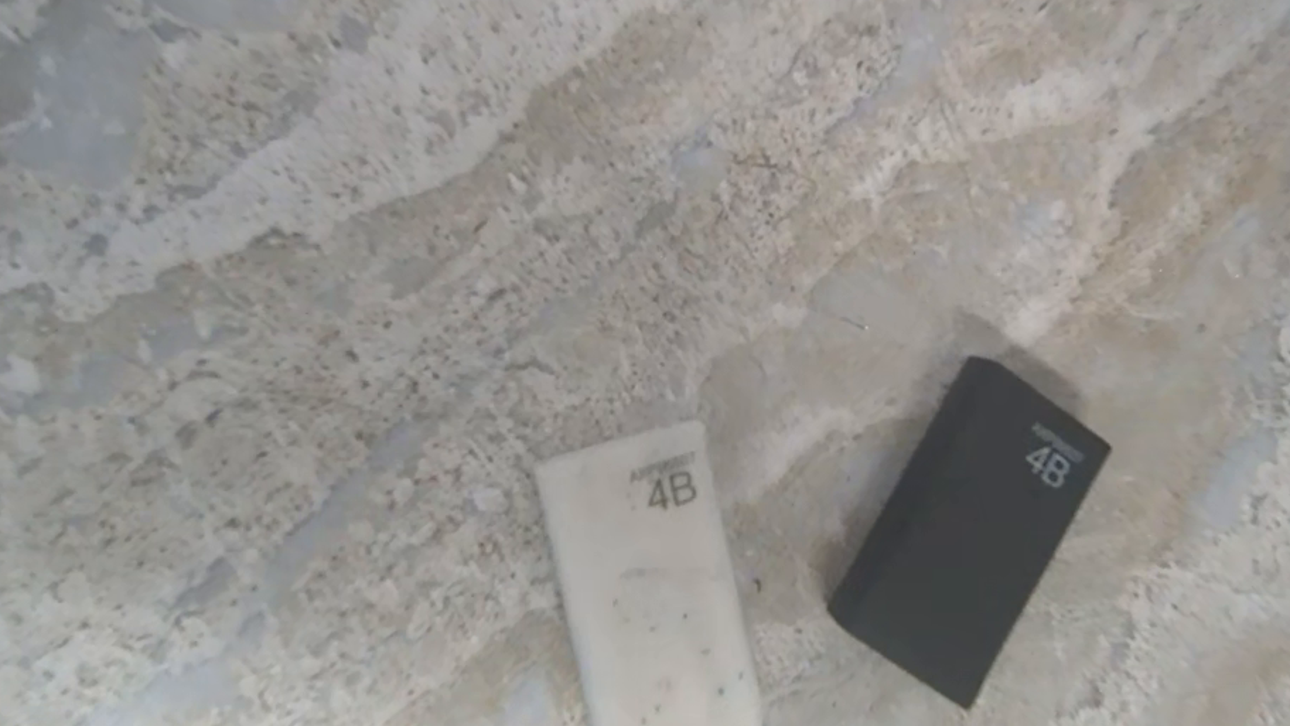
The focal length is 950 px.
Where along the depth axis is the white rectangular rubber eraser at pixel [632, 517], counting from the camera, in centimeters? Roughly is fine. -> About 13 cm.
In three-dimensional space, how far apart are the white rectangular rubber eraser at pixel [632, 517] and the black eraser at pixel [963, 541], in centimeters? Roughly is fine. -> About 5 cm.
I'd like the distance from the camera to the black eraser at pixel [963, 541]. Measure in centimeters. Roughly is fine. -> About 14 cm.
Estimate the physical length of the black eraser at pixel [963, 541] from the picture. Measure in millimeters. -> About 43 mm.
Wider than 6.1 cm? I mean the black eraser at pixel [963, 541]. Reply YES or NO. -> NO.
